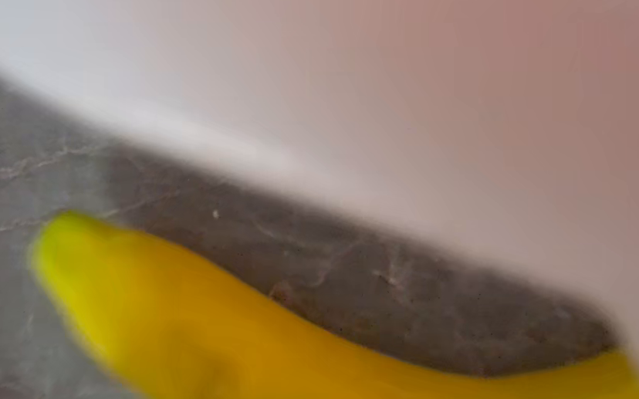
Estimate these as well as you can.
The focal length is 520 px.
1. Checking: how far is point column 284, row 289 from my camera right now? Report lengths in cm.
13.2 cm
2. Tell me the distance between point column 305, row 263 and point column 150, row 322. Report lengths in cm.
4.0 cm
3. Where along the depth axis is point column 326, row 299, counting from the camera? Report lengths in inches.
5.1 in
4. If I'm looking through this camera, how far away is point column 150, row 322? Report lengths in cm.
12.1 cm
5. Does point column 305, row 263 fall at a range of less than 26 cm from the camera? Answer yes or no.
yes
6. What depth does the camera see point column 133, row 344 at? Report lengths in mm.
122 mm
